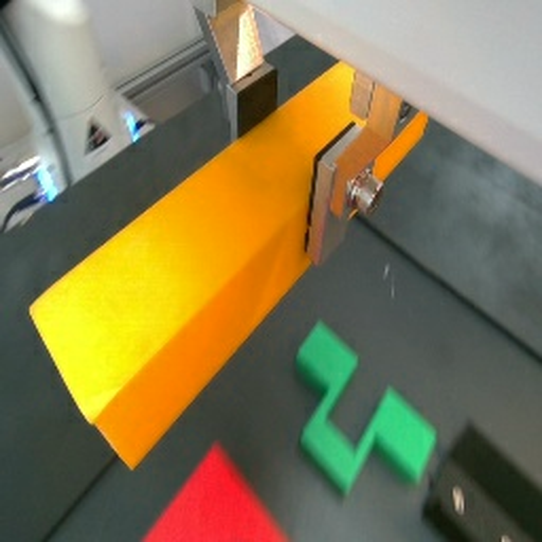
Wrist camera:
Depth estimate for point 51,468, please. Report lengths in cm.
Approximately 33.4 cm.
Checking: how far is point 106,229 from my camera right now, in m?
Approximately 0.361 m.
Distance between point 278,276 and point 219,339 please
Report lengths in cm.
Approximately 3.3 cm.
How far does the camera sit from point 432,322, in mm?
Approximately 459 mm.
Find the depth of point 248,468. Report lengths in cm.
Approximately 36.9 cm.
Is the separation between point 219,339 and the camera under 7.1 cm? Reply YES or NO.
NO.
